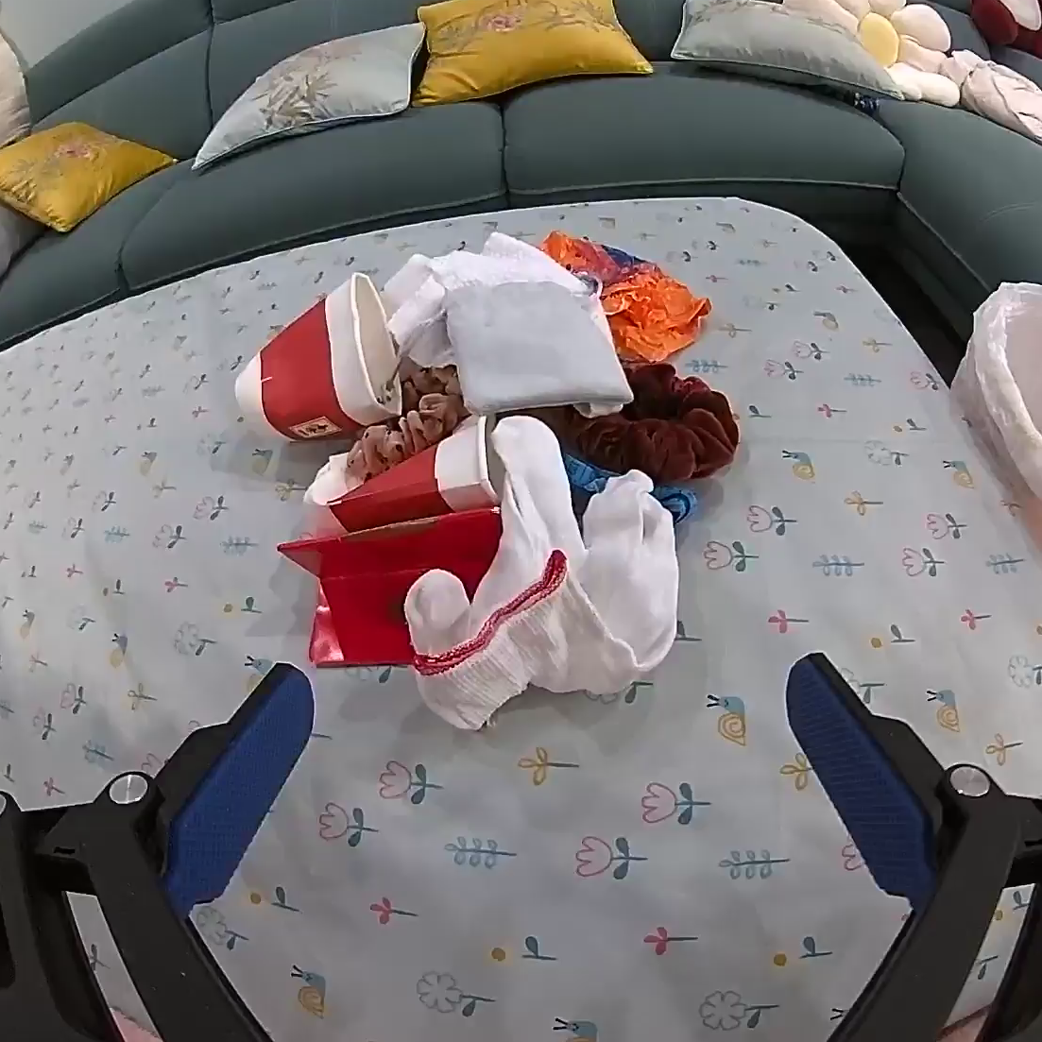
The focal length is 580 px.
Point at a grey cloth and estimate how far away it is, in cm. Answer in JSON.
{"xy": [530, 345], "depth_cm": 25.5}
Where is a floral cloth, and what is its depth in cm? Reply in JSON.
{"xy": [624, 895], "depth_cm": 16.4}
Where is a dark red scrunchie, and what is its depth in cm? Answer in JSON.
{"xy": [676, 430], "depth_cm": 25.6}
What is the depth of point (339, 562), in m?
0.226
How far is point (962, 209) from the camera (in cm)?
63.8
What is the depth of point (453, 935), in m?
0.157
